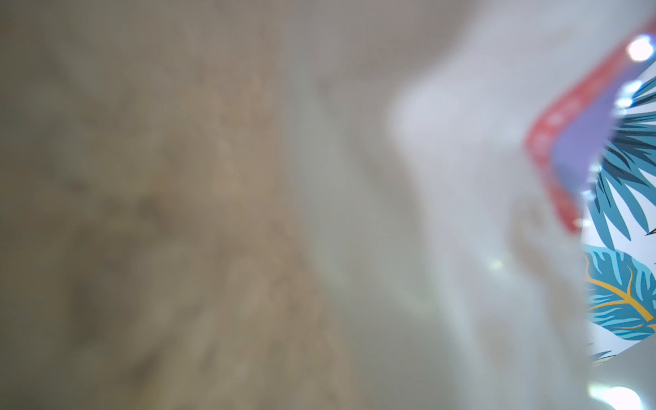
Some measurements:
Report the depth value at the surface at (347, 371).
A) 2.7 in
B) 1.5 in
A) 2.7 in

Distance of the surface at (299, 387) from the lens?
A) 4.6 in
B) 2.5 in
B) 2.5 in

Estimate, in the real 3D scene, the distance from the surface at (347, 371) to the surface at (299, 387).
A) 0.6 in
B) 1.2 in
A) 0.6 in

